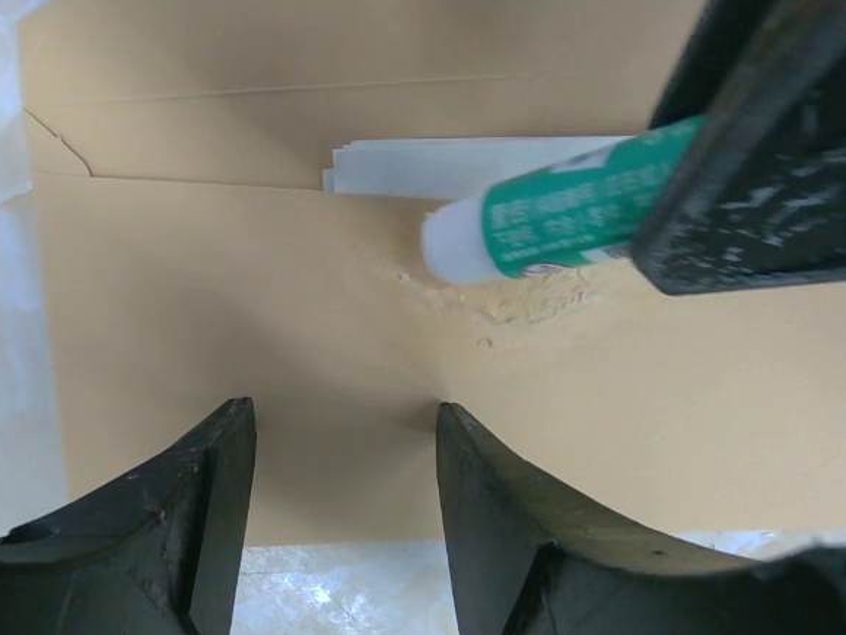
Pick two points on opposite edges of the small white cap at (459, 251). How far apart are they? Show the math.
Real size ≈ 1.7 cm
Edge pixels: (446, 206), (470, 284)
Size in pixels = √((470 - 446)² + (284 - 206)²) = 82 px
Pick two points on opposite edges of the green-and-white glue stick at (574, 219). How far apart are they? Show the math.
Real size ≈ 1.8 cm
Edge pixels: (555, 165), (589, 263)
Size in pixels = √((589 - 555)² + (263 - 165)²) = 104 px
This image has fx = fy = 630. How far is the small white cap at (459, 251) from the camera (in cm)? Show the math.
Distance from the camera = focal length · real size / size in pixels = 630 · 1.7 / 82 = 13.1 cm
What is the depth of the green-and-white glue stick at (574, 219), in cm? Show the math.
Distance from the camera = focal length · real size / size in pixels = 630 · 1.8 / 104 = 10.9 cm
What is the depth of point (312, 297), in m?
0.150
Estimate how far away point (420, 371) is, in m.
0.152
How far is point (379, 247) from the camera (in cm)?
14.8
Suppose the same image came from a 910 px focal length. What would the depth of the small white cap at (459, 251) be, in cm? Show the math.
Distance from the camera = focal length · real size / size in pixels = 910 · 1.7 / 82 = 18.9 cm
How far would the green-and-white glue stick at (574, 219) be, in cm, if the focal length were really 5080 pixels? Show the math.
Distance from the camera = focal length · real size / size in pixels = 5080 · 1.8 / 104 = 87.9 cm
